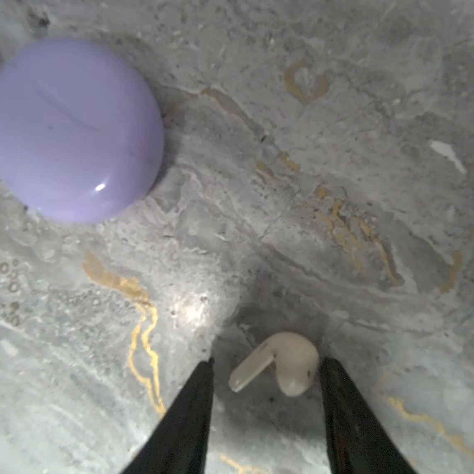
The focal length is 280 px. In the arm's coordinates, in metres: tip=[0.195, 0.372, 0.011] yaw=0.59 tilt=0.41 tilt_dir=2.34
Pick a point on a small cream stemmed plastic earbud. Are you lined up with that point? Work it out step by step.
Small cream stemmed plastic earbud: pixel (282, 362)
Going straight down, the gripper lands at: (264, 375)
Gap right in the picture ~ 0.007 m
Gap up in the picture ~ 0.006 m
Picture right, in the arm's axes = (cos(yaw), sin(yaw)) = (cos(0.59), sin(0.59)) = (0.831, 0.556)
Picture up, in the arm's axes = (-sin(yaw), cos(yaw)) = (-0.556, 0.831)
Move = gap right * picture right + gap up * picture up = 0.007 * (0.831, 0.556) + 0.006 * (-0.556, 0.831) = (0.002, 0.009) m
Target = tip + move = (0.195, 0.372) + (0.002, 0.009) = (0.197, 0.381) m
Length of the move = sqrt(0.002**2 + 0.009**2) = 0.009 m
Lined up (within 0.02 m)? 0.009 < 0.02, so yes
